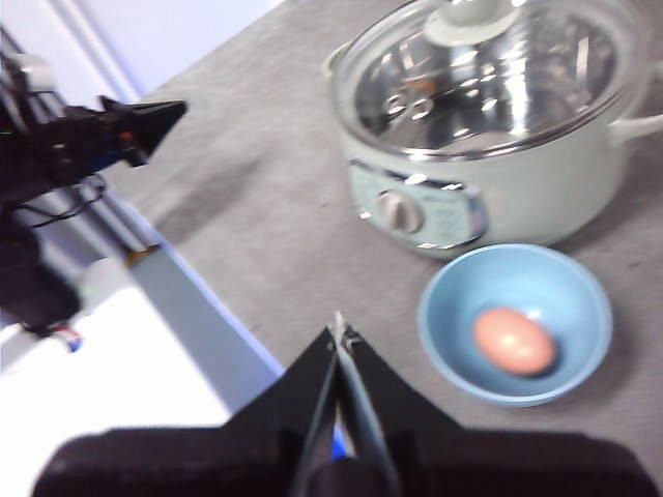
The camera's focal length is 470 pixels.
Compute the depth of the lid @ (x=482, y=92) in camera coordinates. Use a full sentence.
Along the camera's viewing axis, the lid @ (x=482, y=92) is 461 millimeters out.

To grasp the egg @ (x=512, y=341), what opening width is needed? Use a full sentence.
The egg @ (x=512, y=341) measures 41 millimeters across.

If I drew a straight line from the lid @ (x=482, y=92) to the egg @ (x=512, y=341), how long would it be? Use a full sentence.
The lid @ (x=482, y=92) and the egg @ (x=512, y=341) sit about 254 millimeters from each other.

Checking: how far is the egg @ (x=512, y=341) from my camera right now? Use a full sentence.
From where the picture was taken, the egg @ (x=512, y=341) is about 333 millimeters away.

